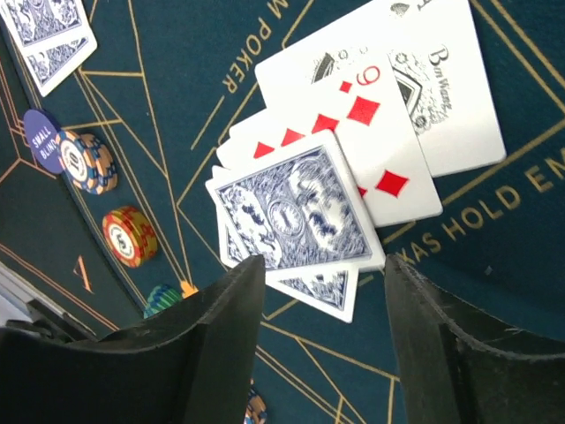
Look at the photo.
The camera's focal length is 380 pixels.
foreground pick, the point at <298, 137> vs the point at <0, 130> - The point at <298, 137>.
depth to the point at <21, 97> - 0.309 m.
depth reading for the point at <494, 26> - 0.108 m.
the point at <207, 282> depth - 0.257 m.
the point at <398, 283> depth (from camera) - 0.123 m.
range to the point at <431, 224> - 0.144 m.
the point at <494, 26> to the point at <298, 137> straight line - 0.084 m.
